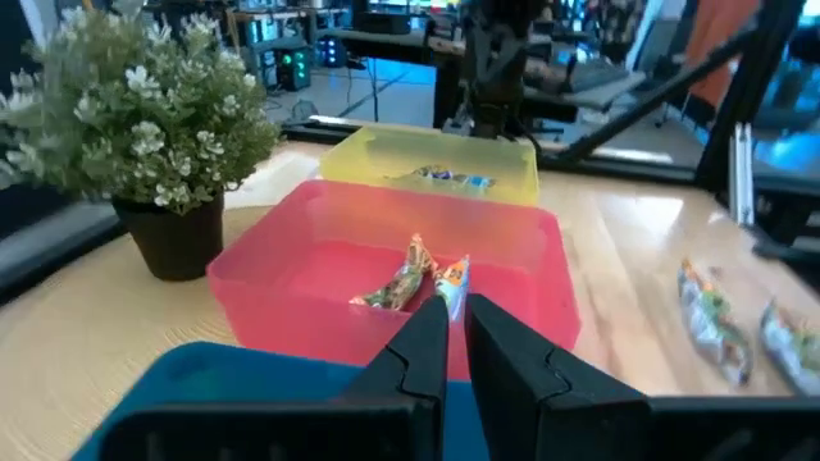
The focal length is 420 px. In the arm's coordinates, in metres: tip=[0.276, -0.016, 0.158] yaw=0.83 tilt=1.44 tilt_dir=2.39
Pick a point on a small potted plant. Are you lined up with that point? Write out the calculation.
Small potted plant: pixel (137, 128)
Where the gripper would land if lowered straight down: below the picture
Error right in the picture ≈ -0.198 m
Error up in the picture ≈ 0.193 m
Picture right, in the arm's axes = (cos(yaw), sin(yaw)) = (cos(0.83), sin(0.83)) = (0.675, 0.738)
Picture up, in the arm's axes = (-sin(yaw), cos(yaw)) = (-0.738, 0.675)
Move = error right × picture right + error up × picture up = -0.198 × (0.675, 0.738) + 0.193 × (-0.738, 0.675) = (-0.276, -0.016) m
New position = tip + move = (0.276, -0.016) + (-0.276, -0.016) = (0.000, -0.032) m
Length of the move = √((-0.276)² + (-0.016)²) = 0.276 m
Lined up (within 0.02 m)? 0.276 ≥ 0.02, so no
